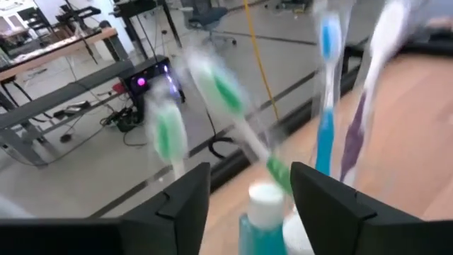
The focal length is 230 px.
Q: To get the tool pointing straight at the slim toothbrush at <392, 21>, which way do I go and by how much? Roughly is fine.
A: right 10 centimetres; up 7 centimetres
Q: Quick check: fingertips to the slim toothbrush at <392, 21>, along the approach axis, how far? Roughly is fine.
A: 7 centimetres
